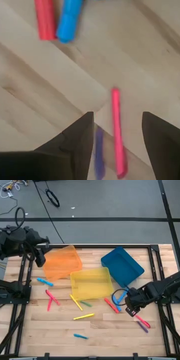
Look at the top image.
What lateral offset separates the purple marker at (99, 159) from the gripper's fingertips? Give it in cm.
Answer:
Left by 1.8 cm
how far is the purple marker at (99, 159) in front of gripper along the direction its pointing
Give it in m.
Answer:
Roughly 0.094 m
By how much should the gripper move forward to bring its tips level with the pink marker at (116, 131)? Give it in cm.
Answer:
Roughly 8.7 cm
